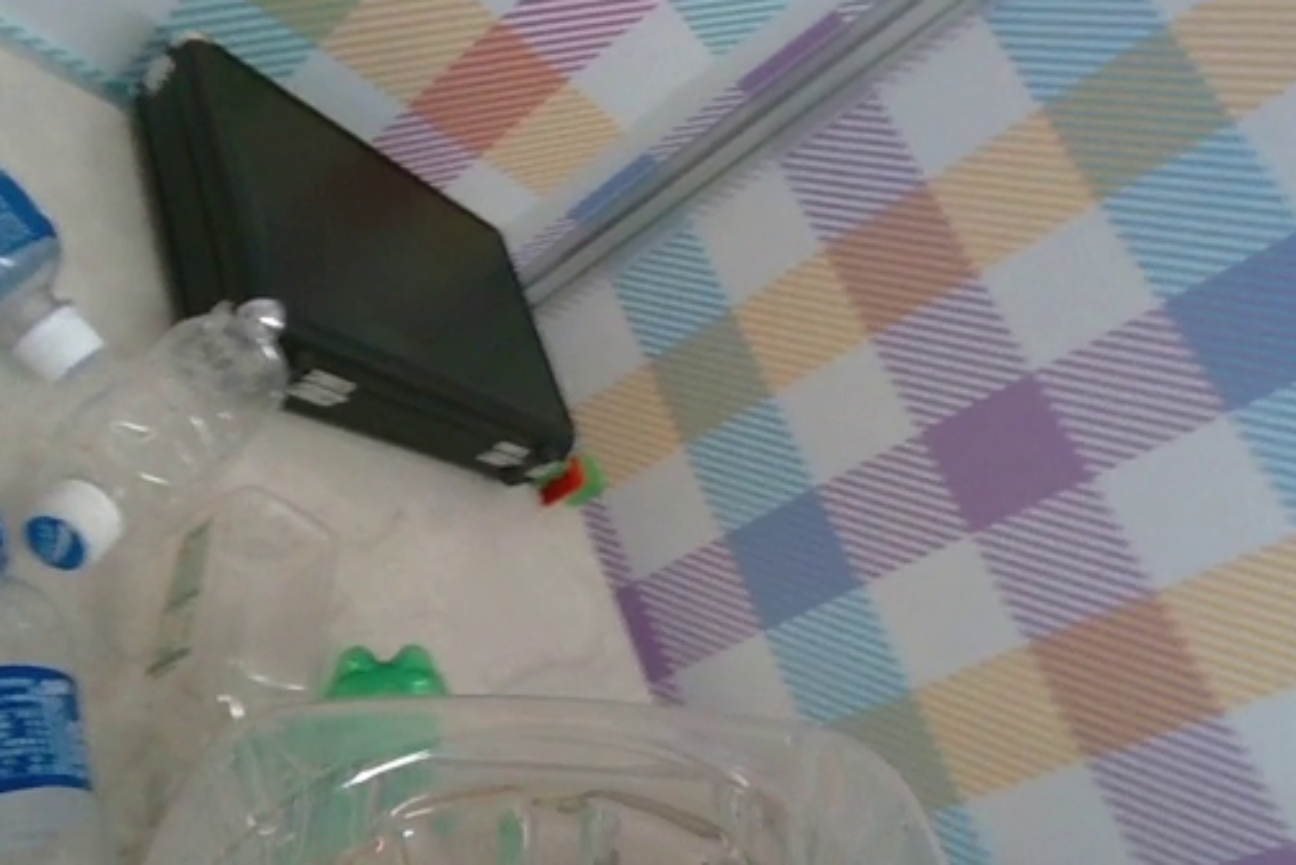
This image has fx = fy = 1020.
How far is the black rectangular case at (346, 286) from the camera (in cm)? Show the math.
True size ~ 31.9 cm
Edge pixels: (137, 148), (572, 435)
Apparent size = sqrt((572 - 137)**2 + (435 - 148)**2) = 521 px
Depth = focal length * true size / apparent size = 1020 * 31.9 / 521 = 62.5 cm
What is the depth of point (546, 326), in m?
0.969
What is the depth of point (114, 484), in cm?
39.2
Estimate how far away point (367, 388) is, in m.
0.567
